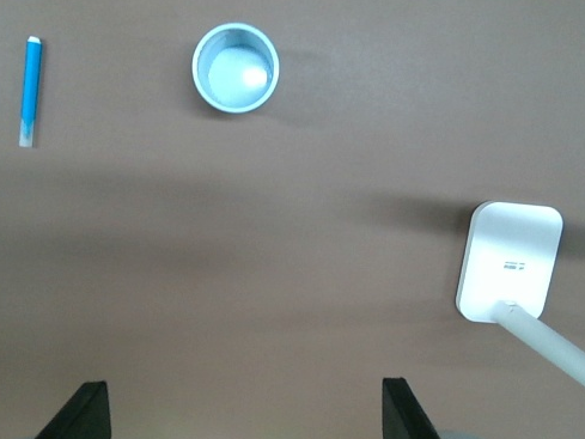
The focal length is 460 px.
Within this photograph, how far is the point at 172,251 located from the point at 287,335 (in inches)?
7.82

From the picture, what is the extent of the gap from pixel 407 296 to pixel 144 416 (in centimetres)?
42.0

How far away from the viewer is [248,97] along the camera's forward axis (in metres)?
0.573

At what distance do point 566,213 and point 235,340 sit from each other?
48.7 cm

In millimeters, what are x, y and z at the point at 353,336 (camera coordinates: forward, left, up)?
(661, -86, -166)

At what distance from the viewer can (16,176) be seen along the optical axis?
0.580 metres

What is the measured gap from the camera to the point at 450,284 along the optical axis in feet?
2.136

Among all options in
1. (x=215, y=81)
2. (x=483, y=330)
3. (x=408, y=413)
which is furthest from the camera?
(x=483, y=330)

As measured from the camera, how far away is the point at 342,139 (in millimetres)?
597

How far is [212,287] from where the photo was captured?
0.631 m

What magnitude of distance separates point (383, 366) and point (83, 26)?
60.2 cm

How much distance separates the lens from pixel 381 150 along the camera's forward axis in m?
0.603

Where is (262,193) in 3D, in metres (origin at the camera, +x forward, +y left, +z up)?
(0.606, 0.039, 0.034)

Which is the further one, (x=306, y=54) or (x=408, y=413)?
(x=306, y=54)

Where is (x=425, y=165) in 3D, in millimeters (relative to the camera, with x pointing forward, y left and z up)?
(611, -173, 71)

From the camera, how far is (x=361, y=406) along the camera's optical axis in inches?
27.01

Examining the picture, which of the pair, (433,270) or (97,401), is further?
(433,270)

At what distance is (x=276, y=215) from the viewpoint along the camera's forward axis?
614 mm

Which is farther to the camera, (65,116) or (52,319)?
(52,319)

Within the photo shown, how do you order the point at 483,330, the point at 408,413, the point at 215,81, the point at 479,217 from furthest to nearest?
the point at 483,330, the point at 479,217, the point at 215,81, the point at 408,413

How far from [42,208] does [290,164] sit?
0.329m

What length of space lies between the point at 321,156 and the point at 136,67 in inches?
10.00

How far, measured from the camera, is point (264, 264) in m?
0.628
